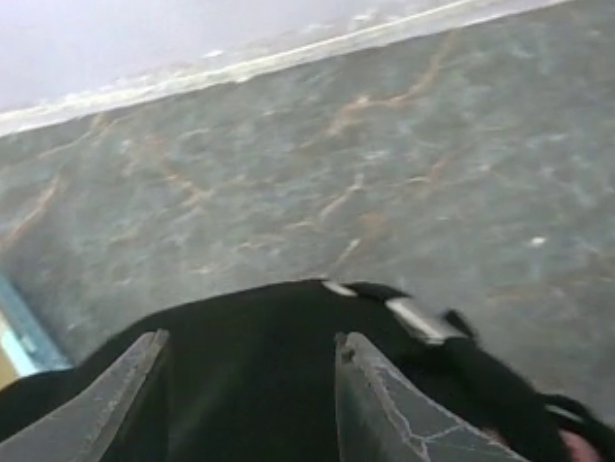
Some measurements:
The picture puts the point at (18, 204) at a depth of 64 cm.
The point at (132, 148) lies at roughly 61 cm from the camera.
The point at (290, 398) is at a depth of 18 cm.
